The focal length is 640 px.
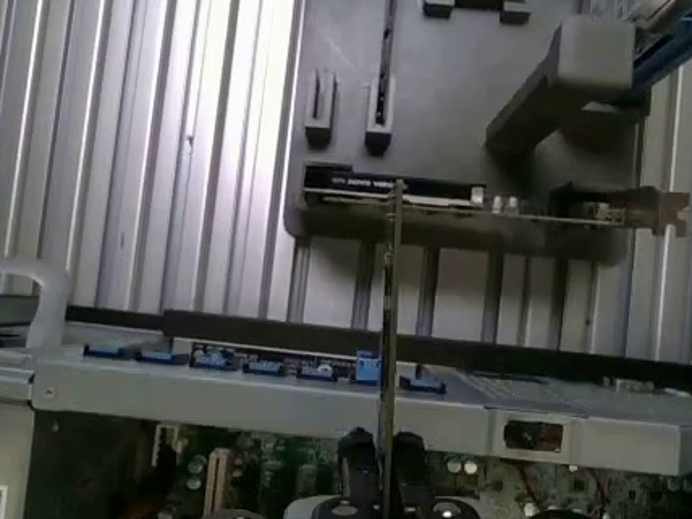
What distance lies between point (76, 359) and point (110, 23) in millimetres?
259

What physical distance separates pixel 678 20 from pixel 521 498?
25.6 cm

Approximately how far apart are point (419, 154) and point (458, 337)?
0.368ft

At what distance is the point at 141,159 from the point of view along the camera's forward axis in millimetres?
389

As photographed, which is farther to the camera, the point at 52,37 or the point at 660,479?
the point at 52,37

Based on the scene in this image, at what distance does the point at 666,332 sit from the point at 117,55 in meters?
0.38

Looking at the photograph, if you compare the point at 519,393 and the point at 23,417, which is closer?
the point at 23,417

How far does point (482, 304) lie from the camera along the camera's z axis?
1.269 ft

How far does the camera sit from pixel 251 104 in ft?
1.29

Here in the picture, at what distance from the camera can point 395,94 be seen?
368 millimetres

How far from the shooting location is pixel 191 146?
391mm

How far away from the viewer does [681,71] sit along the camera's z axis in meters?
0.40

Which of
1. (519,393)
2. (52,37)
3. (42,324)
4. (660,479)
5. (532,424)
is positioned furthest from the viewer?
(52,37)

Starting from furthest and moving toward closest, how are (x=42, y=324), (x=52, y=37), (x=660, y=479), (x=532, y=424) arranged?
(x=52, y=37)
(x=660, y=479)
(x=42, y=324)
(x=532, y=424)

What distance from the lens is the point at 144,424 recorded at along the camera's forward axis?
0.34 meters

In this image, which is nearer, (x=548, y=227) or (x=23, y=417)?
(x=23, y=417)

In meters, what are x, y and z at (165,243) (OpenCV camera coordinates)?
(-0.110, -0.010, 0.385)

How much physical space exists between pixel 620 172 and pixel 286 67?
0.697 feet

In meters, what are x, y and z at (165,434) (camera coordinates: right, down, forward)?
(-0.099, 0.096, 0.344)

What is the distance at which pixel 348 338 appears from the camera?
371mm

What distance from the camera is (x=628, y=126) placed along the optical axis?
0.39 metres

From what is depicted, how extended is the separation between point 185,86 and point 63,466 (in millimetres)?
241

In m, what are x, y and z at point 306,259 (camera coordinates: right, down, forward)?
(-0.024, 0.000, 0.388)
